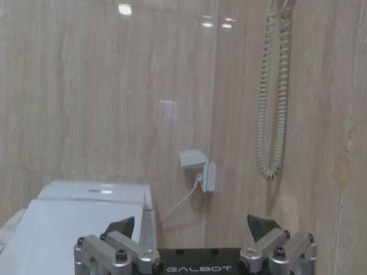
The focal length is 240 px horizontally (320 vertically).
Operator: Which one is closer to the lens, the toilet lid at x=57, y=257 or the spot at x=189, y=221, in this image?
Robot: The toilet lid at x=57, y=257 is nearer the lens.
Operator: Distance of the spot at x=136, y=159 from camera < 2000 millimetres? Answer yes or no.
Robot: yes
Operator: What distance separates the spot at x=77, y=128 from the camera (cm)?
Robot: I'd estimate 104.7 centimetres.
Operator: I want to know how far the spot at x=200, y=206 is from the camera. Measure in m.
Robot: I'd say 1.083 metres.
